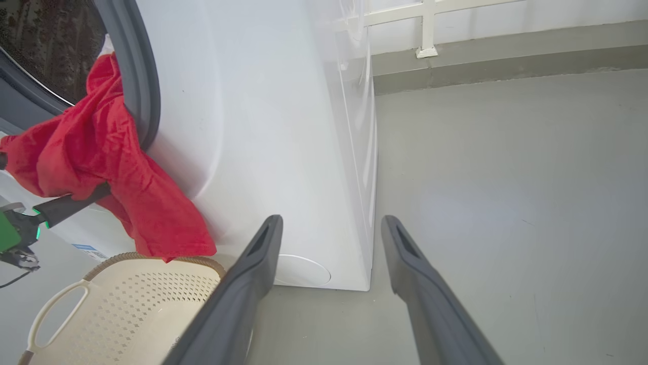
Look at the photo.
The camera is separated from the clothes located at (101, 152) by 24 cm.
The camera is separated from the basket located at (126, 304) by 43 cm.
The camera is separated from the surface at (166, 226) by 27 cm.
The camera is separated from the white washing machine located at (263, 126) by 19 cm.
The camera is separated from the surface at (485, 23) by 85 cm.
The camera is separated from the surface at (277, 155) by 21 cm.
